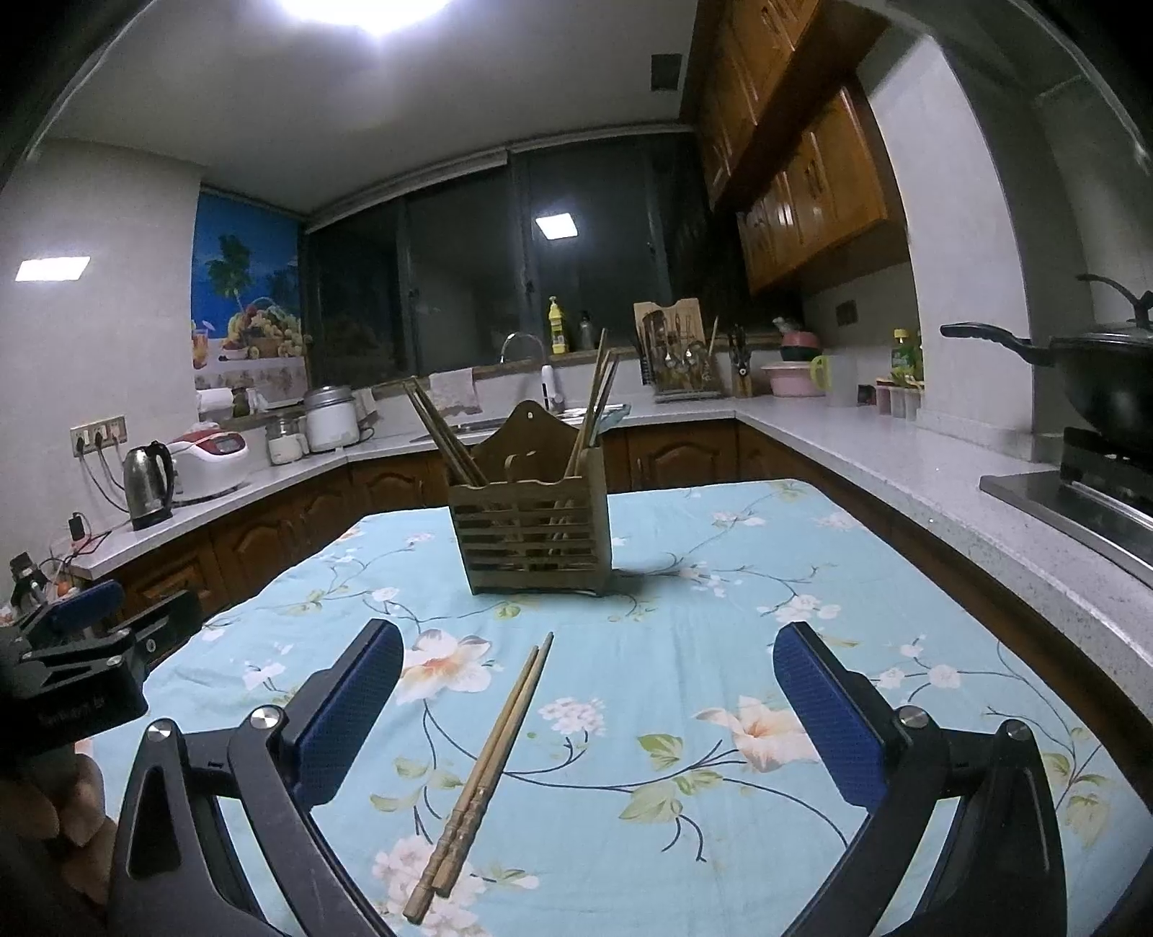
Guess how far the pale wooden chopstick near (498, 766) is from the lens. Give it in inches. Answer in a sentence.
The pale wooden chopstick near (498, 766) is at a depth of 8.6 in.
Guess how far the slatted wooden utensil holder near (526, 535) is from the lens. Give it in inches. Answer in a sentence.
The slatted wooden utensil holder near (526, 535) is at a depth of 16.4 in.
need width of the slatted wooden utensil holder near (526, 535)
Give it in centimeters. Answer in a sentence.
The real-world width of the slatted wooden utensil holder near (526, 535) is close to 15.4 cm.
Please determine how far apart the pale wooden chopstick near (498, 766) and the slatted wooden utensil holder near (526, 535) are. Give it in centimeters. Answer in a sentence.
The real-world distance between the pale wooden chopstick near (498, 766) and the slatted wooden utensil holder near (526, 535) is approximately 23.2 cm.
